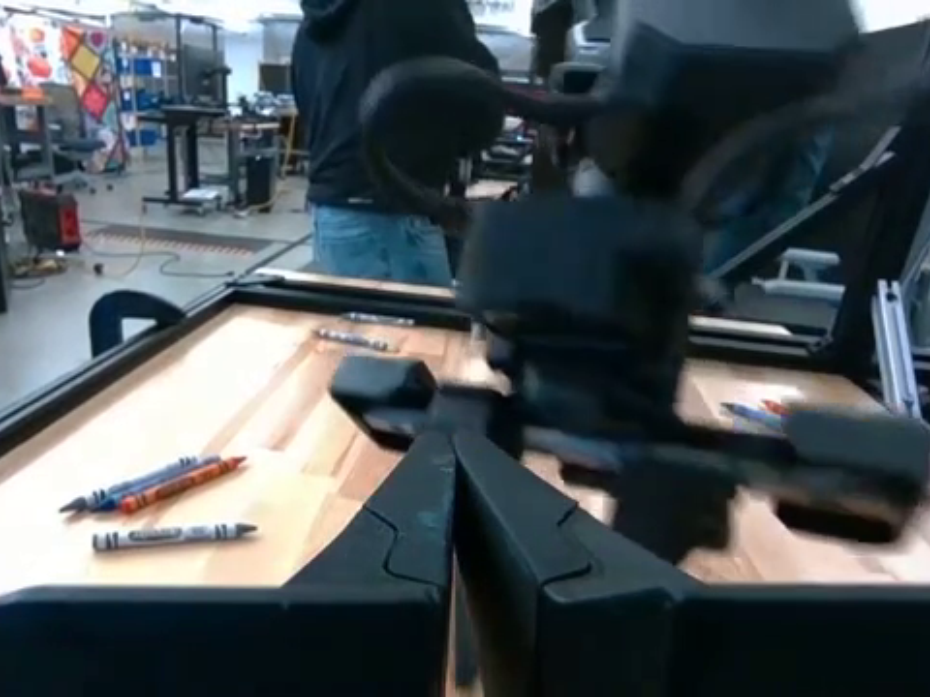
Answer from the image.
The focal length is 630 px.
Swiping the orange crayon at pixel (202, 475) toward the gripper: right or left, from the camera's view? right
If the orange crayon at pixel (202, 475) must leave the photo by the nearest side, which way does it travel, right or left? left
Turning the photo 90 degrees so its left edge becomes the bottom, would the grey crayon at pixel (227, 531) be above or below the gripper? below
